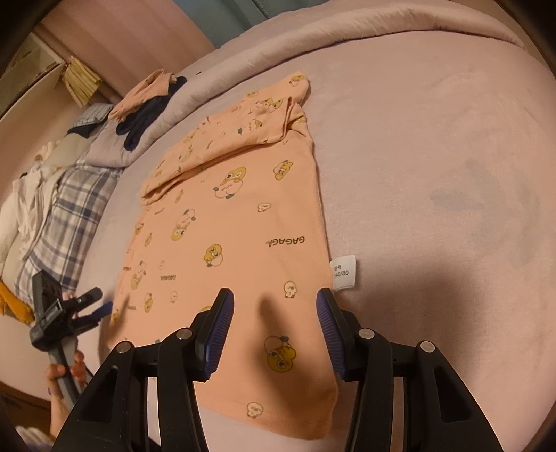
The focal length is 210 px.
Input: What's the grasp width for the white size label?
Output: Approximately 1.5 cm
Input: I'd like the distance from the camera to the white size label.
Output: Approximately 12.6 cm
